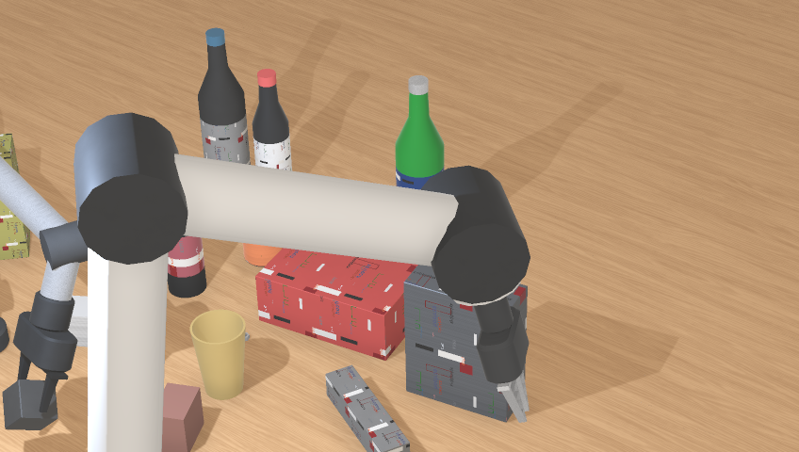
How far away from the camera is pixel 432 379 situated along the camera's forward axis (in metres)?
2.358

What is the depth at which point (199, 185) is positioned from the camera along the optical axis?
67.34 inches

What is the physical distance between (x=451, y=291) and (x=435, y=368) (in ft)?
1.624

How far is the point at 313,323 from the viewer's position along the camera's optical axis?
8.149ft

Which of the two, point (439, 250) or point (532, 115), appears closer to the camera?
point (439, 250)

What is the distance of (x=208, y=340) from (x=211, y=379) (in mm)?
60

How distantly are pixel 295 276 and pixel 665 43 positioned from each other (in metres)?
1.070

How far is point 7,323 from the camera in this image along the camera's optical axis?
8.353ft

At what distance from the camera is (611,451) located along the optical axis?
7.501ft

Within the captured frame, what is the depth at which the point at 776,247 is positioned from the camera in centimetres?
266.3

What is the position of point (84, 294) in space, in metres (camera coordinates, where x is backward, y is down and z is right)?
(-2.602, 0.106, -0.490)

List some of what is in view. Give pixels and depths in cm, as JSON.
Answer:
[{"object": "block", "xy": [181, 417], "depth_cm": 226.3}, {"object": "cup", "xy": [220, 351], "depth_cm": 232.6}]

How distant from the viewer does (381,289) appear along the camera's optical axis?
8.053 feet

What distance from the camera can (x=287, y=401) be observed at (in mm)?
2385

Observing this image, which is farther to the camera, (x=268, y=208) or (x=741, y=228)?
(x=741, y=228)

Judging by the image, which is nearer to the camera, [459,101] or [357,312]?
[357,312]

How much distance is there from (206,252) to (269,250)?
0.118 m

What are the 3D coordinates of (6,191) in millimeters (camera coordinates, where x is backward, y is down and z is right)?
(-2202, -45, -518)
